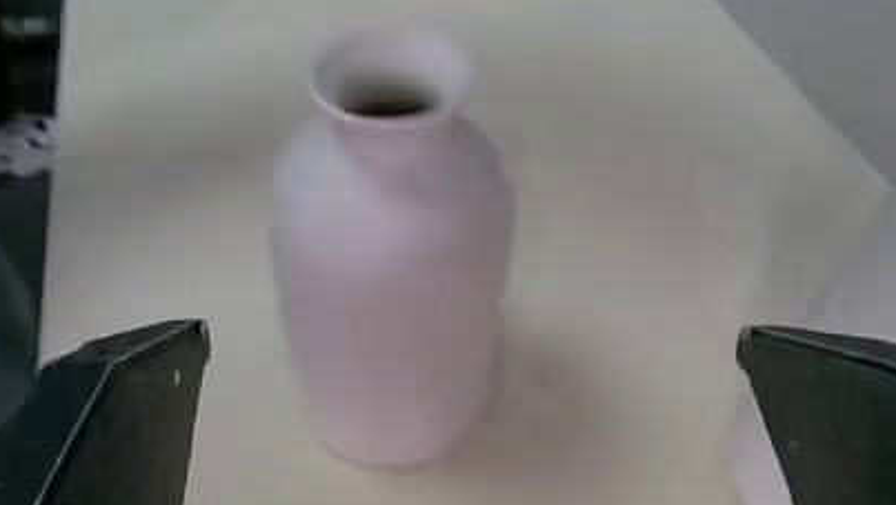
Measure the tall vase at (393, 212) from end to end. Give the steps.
Actual span ≈ 14.2 cm
Opposite edges: (375, 463), (407, 28)
Span in the image = √((407 − 375)² + (463 − 28)²) = 436 px
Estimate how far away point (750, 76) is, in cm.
49.3
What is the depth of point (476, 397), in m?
0.298
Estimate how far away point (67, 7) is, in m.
0.527
